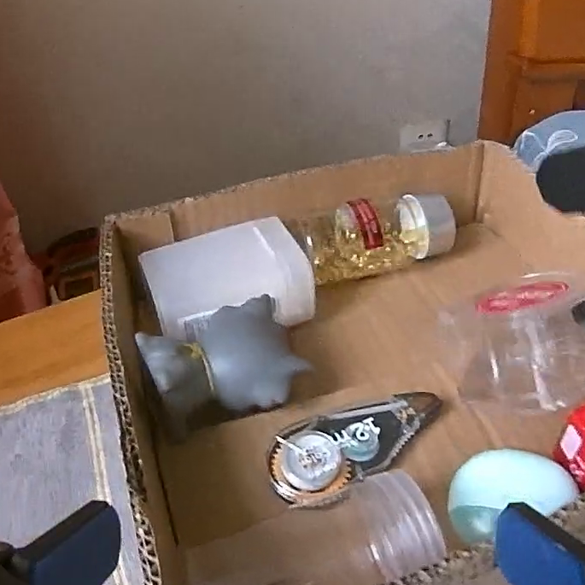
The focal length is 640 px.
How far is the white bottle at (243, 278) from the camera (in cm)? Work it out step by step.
Actual span ≈ 8.3 cm
Endpoints: (152, 299), (310, 264)
Apparent span = √((310 - 152)² + (299 - 264)²) = 162 px
Depth = focal length × actual span / apparent span = 640 × 8.3 / 162 = 32.8 cm
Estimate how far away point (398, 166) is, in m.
0.376
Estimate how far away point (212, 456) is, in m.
0.289
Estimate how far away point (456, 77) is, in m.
0.926
